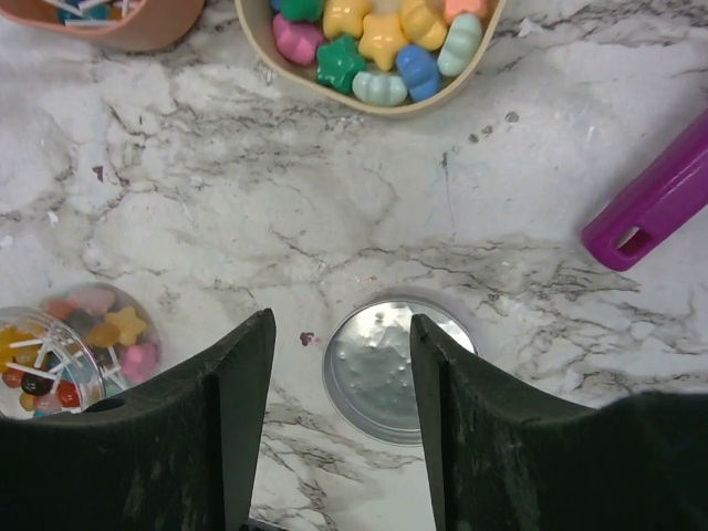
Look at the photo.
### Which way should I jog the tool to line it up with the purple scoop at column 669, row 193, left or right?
right

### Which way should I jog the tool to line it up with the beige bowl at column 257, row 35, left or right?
left

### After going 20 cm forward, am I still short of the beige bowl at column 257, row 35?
no

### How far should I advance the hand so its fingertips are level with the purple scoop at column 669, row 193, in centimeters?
approx. 4.8 cm

